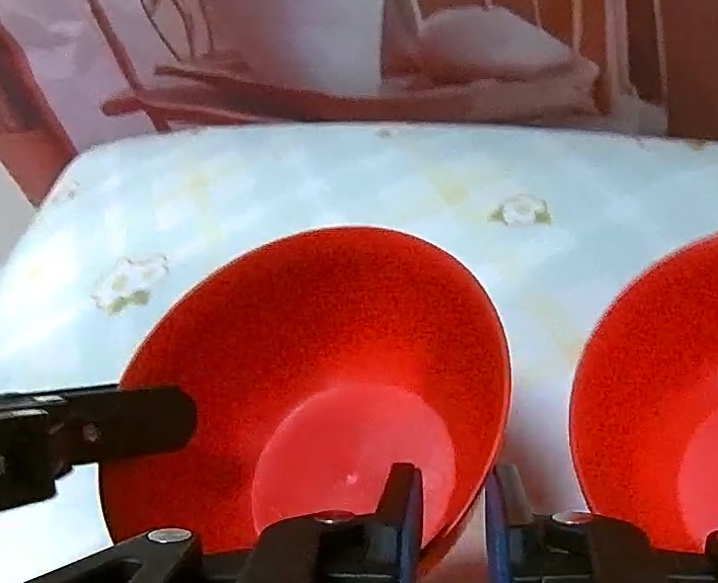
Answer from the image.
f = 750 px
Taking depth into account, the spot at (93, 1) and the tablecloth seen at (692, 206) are 0.474 metres apart.
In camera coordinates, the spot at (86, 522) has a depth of 0.285 metres.
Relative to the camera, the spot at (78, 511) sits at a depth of 0.291 metres.
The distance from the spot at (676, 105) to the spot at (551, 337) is 0.206 metres.
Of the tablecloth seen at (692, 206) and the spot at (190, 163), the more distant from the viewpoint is the spot at (190, 163).
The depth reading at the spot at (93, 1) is 0.545 metres.
